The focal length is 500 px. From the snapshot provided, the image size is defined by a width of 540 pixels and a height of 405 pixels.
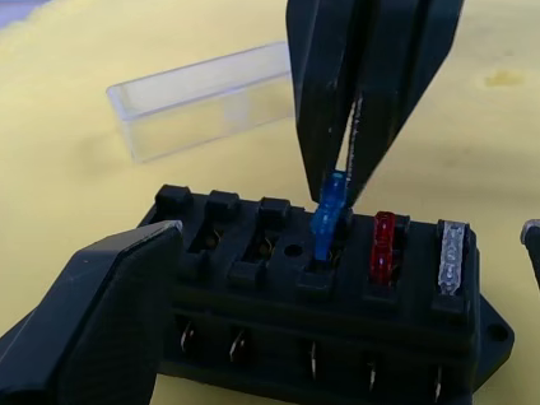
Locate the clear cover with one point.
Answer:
[204, 99]

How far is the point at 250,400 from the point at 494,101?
179 mm

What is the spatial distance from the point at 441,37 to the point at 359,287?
0.057 metres

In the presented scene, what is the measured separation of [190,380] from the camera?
133mm

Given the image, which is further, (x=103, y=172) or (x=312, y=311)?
(x=103, y=172)

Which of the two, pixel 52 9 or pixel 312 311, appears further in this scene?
pixel 52 9

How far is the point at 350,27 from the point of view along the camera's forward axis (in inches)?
3.92

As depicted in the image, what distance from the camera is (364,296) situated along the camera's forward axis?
109mm

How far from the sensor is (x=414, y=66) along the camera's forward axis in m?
0.097

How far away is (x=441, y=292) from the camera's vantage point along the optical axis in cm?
10.8

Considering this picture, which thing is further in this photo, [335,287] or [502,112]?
[502,112]

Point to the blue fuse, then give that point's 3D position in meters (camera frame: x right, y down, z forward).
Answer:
(331, 212), at (0.014, 0.002, 0.117)

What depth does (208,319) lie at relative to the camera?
0.121 m

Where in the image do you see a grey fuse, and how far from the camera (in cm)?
(451,257), 11.3 cm

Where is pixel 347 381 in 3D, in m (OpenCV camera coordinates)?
(0.018, 0.043, 0.119)

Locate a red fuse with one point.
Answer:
(383, 247)

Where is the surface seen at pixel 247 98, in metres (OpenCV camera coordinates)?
(-0.011, -0.049, 0.235)

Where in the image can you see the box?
[331, 326]

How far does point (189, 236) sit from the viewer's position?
132mm

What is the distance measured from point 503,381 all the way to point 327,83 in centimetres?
8.7

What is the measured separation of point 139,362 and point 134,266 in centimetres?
1.5

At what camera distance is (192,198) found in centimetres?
14.5
